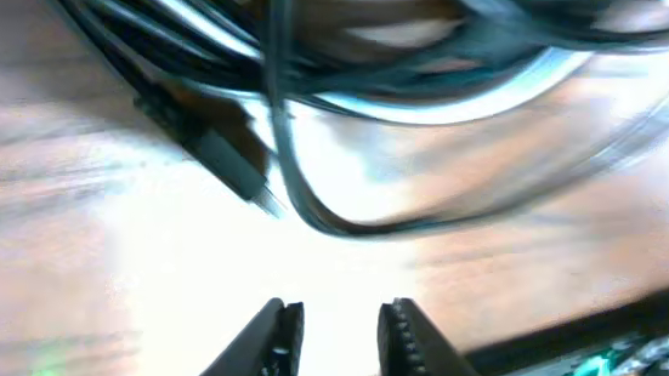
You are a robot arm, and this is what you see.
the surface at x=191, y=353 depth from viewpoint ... 6.4 inches.
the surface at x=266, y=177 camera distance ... 4.1 inches.
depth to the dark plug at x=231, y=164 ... 3.7 inches.
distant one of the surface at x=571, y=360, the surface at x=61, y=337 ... The surface at x=571, y=360.
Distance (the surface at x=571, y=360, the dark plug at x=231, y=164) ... 11.5 inches.
